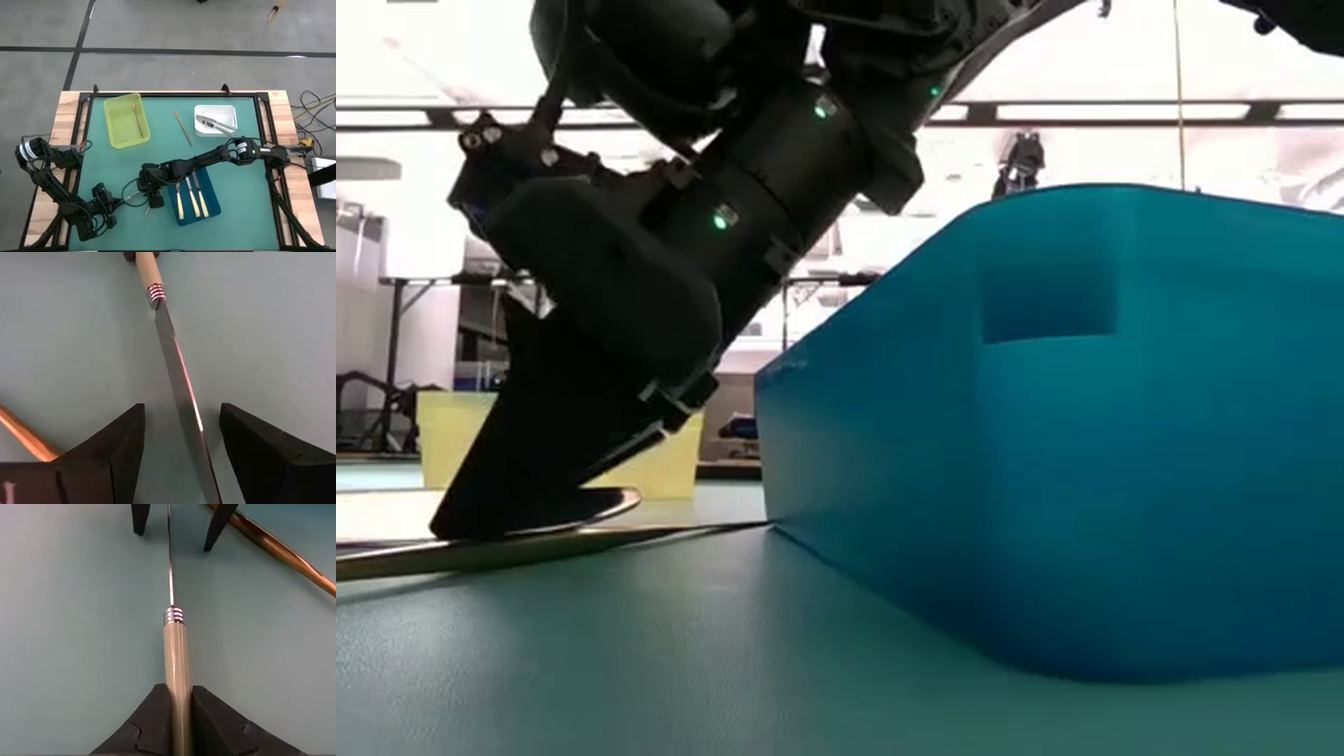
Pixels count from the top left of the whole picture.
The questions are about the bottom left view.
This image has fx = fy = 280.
[INFO] camera depth of the cream-handled knife near (176, 646): 112 millimetres
[INFO] fingertip aim correction toward the cream-handled knife near (176, 646): left: 1 millimetre, up: 18 millimetres
